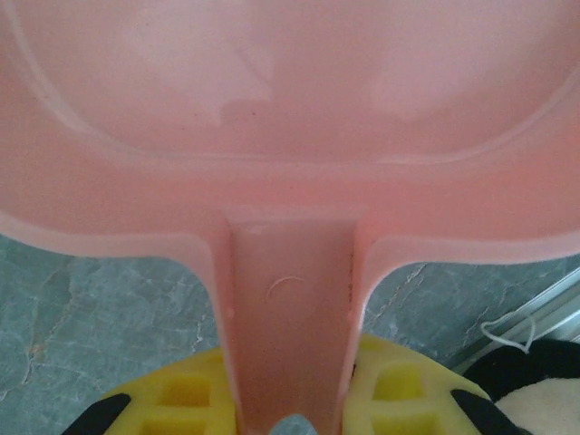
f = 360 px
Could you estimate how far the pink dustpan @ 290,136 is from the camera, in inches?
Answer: Roughly 3.0 inches.
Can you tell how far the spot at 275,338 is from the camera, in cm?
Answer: Roughly 6.8 centimeters.
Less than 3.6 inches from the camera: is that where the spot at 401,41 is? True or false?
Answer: True.
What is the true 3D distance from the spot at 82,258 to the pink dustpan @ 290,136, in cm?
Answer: Roughly 17.0 centimeters.
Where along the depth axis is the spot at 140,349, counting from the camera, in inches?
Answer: Roughly 8.5 inches.
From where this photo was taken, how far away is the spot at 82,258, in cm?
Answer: Roughly 19.6 centimeters.
